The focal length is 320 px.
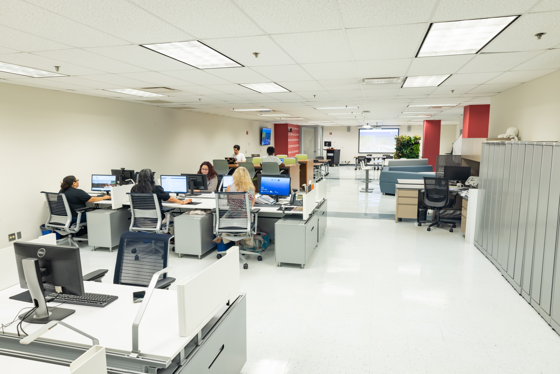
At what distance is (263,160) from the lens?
379 inches

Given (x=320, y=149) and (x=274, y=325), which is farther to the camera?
(x=320, y=149)

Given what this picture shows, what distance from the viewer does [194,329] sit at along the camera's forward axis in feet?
5.61

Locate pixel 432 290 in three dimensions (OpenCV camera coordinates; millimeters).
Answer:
(1802, 1220, 3807)

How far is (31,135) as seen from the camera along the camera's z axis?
5438mm

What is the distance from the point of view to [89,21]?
2.46 metres

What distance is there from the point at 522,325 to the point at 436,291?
0.86 m

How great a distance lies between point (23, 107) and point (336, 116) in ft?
33.2

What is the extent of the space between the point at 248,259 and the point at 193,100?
13.5 ft

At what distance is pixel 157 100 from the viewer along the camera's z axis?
7.27m

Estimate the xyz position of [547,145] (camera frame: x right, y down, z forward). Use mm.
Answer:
(2615, -407, 3141)

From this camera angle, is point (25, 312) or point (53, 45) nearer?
point (25, 312)

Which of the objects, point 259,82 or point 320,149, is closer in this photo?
point 259,82

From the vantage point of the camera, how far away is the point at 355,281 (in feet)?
13.3

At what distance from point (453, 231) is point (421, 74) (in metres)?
3.46

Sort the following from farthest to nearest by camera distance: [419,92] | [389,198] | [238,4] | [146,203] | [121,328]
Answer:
[389,198] → [419,92] → [146,203] → [238,4] → [121,328]

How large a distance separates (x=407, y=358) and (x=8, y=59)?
505 centimetres

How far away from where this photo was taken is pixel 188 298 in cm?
162

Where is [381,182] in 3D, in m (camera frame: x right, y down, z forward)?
(3.31, -0.13, 10.49)

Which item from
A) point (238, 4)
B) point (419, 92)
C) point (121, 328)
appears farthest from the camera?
point (419, 92)

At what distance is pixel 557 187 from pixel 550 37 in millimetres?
1333

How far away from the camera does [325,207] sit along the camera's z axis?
606cm

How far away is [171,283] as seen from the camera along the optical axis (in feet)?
7.75
